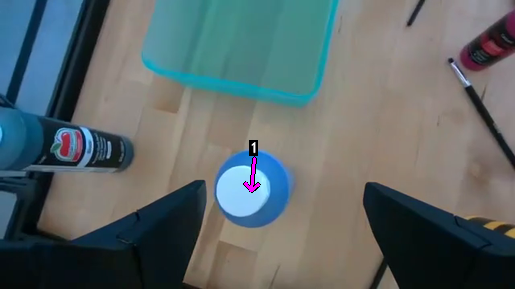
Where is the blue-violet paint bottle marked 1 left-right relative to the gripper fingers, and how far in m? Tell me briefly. Around 0.015 metres to the left.
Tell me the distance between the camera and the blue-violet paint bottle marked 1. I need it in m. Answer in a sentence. Its depth is about 0.139 metres.
